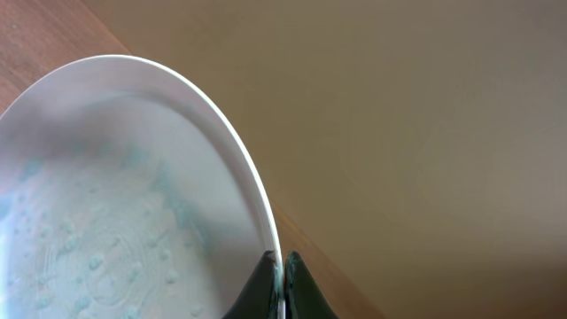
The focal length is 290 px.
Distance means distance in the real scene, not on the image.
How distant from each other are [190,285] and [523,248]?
25.83 inches

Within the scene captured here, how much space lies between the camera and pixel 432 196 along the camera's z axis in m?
0.538

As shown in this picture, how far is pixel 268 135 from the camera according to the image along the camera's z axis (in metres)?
0.581

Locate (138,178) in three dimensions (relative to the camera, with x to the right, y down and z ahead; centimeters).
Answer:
(-6.1, 0.9, 12.3)

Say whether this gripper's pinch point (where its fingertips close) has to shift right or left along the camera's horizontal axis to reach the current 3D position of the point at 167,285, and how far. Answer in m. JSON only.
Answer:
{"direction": "left", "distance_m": 0.045}

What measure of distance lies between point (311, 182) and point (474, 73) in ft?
1.113

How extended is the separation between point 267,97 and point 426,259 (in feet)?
1.540

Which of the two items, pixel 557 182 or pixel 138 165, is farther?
pixel 557 182

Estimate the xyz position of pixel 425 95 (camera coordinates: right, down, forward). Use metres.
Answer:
(0.235, -0.102, 0.464)

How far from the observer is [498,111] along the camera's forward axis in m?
0.437

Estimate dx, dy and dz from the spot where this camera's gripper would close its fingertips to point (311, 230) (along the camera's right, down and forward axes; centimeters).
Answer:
(7.0, 13.2, 56.7)

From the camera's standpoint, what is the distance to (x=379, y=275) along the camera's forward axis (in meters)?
0.654

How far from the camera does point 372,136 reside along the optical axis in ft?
1.740

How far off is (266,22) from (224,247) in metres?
0.463

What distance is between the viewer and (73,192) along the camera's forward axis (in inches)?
5.29

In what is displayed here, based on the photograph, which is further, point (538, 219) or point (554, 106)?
point (538, 219)

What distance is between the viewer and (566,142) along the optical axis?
1.384 ft

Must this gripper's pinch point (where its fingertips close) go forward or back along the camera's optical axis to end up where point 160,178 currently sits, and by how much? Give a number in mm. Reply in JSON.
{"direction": "forward", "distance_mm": 23}

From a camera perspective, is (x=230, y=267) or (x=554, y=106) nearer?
(x=230, y=267)

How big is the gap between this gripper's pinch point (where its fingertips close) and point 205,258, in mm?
31

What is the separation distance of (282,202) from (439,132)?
1.130 ft

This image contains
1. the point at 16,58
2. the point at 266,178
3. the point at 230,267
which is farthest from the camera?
the point at 266,178

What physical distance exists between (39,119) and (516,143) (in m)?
0.577

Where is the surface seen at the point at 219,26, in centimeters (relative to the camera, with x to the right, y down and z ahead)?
(-10.8, -23.2, 50.2)

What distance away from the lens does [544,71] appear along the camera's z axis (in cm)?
39.7

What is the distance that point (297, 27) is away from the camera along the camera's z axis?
1.574 ft

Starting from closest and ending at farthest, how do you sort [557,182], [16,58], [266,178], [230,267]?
[230,267] < [16,58] < [557,182] < [266,178]
